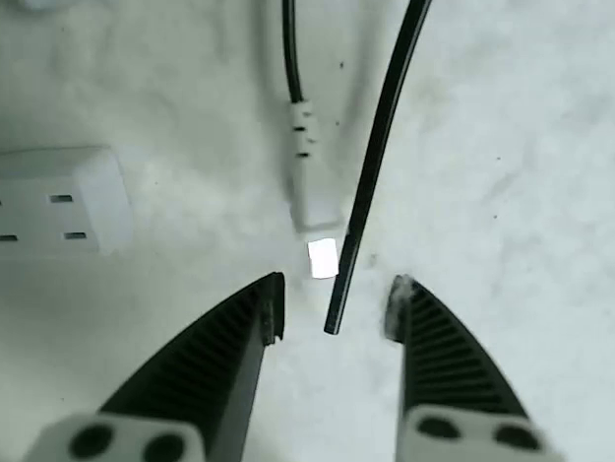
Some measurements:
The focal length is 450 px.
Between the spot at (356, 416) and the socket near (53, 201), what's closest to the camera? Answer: the socket near (53, 201)
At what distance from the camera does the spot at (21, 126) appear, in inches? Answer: 5.5 in
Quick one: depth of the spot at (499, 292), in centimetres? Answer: 16.5 cm
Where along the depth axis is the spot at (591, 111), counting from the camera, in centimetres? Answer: 13.3 cm
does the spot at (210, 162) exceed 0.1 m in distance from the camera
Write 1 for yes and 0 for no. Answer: 1
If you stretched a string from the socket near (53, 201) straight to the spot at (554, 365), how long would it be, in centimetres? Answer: 19.0 cm
